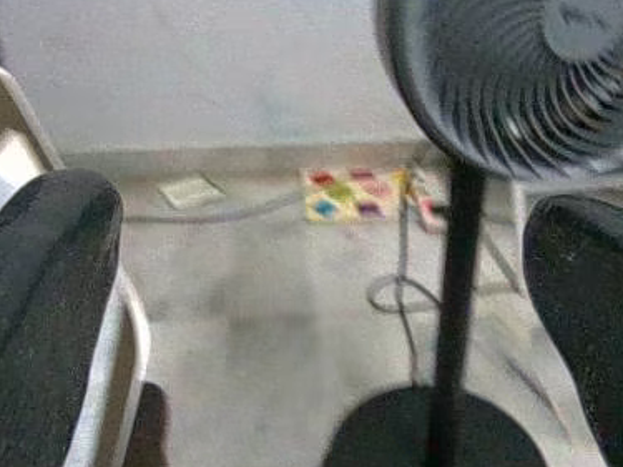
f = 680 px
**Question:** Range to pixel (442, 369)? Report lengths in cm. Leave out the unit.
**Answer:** 80.1

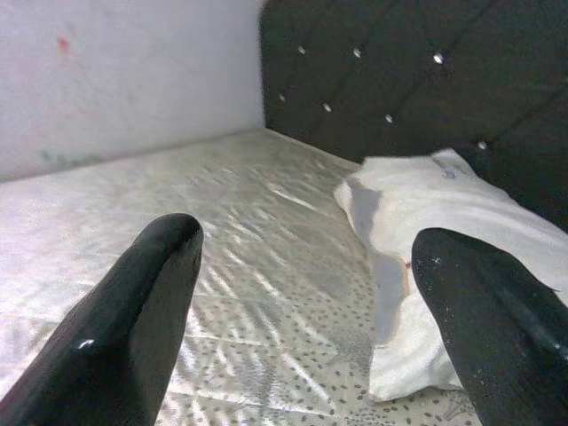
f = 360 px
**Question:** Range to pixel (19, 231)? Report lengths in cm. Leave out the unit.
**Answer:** 84.1

